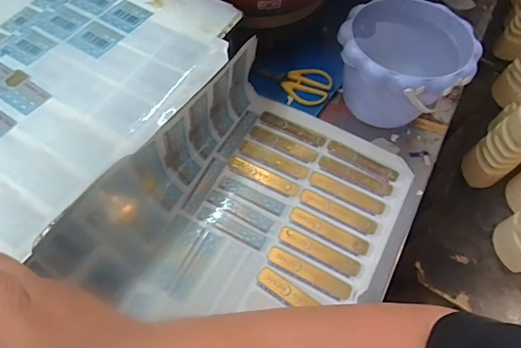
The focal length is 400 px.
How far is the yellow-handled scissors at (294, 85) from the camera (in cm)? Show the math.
Edges: (258, 75), (330, 75)
Physical size parallel to the image plane ≈ 10.1 cm
Size in the image = 330 − 258 = 72 px
Distance = focal length × physical size ÷ size in the image = 400 × 10.1 ÷ 72 = 56.1 cm
